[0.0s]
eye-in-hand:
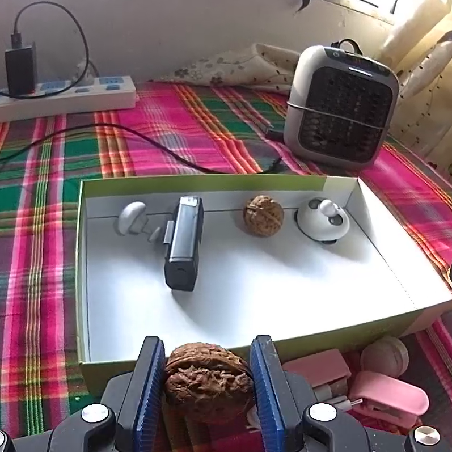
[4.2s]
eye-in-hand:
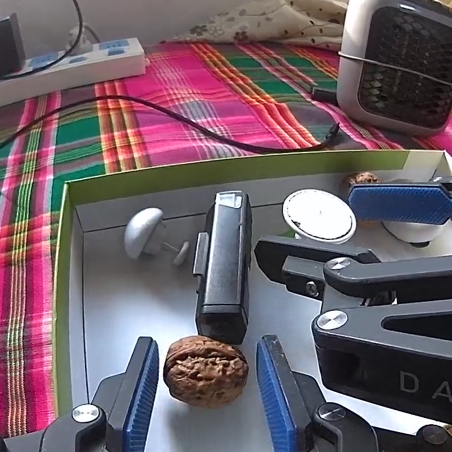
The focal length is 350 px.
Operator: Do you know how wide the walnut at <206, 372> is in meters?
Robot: It's about 0.028 metres across.
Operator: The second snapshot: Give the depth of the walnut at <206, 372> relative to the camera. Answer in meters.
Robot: That's 0.109 metres.
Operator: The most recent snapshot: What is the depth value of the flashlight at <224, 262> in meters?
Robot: Maybe 0.136 metres.
